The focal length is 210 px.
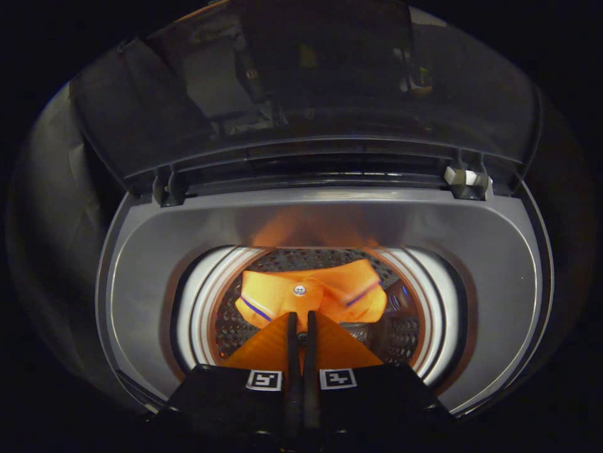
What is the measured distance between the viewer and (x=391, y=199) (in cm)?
11.2

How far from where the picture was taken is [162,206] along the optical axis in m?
0.141

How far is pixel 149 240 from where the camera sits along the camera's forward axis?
0.149 meters

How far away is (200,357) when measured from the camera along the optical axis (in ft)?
0.489

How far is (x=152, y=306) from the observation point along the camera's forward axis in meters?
0.155

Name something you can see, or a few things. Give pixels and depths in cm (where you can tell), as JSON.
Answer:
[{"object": "washing machine", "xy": [460, 251], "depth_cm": 12.9}, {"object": "orange garment", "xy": [312, 292]}]

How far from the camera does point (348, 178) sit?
0.125 metres

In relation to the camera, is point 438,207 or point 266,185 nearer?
point 438,207

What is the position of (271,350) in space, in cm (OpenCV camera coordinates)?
(-1.5, 7.2, 8.7)

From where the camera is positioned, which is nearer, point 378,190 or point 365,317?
point 378,190

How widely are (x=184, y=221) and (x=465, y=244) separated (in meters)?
0.225

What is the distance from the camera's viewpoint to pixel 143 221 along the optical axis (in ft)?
0.455

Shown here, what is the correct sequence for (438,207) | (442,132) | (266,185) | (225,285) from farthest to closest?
(225,285), (266,185), (438,207), (442,132)

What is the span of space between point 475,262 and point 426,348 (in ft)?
0.314

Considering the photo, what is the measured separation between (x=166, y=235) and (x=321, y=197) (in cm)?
14.2

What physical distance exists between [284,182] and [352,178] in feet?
0.145

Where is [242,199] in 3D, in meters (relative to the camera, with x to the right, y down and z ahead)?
(-0.040, -0.021, 0.133)

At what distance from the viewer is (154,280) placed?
163mm
